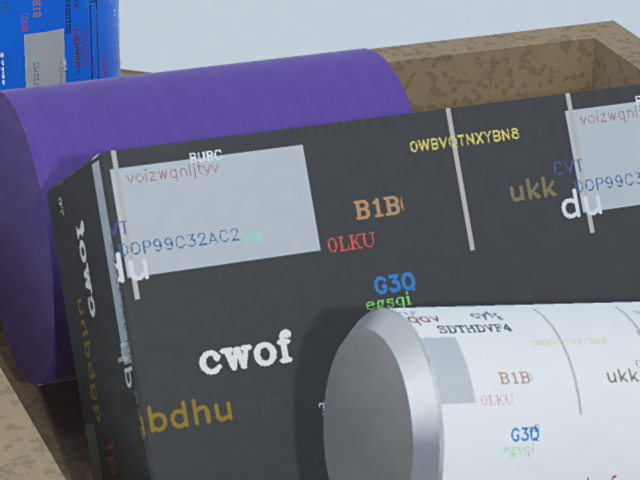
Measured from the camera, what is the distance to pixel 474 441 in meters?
0.523

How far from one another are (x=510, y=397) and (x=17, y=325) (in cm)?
23.1

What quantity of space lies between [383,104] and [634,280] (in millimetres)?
107

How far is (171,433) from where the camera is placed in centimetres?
59.5

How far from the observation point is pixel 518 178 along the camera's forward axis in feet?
2.069

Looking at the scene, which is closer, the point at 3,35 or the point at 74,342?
the point at 74,342

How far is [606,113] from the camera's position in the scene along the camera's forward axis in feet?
2.100

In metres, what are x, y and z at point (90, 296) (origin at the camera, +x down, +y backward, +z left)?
(0.014, -0.624, 0.055)

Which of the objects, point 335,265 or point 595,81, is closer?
point 335,265

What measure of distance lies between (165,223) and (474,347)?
10.0cm

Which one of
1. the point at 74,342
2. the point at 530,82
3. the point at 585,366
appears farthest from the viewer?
the point at 530,82

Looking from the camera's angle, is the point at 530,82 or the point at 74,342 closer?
the point at 74,342

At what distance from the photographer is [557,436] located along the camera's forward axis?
0.531m

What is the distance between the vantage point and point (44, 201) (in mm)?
674

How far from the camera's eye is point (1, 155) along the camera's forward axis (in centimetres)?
71.4

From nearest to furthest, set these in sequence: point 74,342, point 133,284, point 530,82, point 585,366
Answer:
point 585,366, point 133,284, point 74,342, point 530,82

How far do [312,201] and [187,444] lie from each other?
65mm

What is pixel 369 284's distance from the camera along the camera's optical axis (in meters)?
0.615

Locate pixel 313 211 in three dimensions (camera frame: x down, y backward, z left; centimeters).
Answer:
(-0.7, -61.3, 0.2)

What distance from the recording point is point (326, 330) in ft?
2.002

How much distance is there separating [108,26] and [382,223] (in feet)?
0.814

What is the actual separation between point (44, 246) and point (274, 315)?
9.6 cm

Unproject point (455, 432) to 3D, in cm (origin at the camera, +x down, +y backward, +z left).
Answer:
(3.9, -52.2, -2.7)
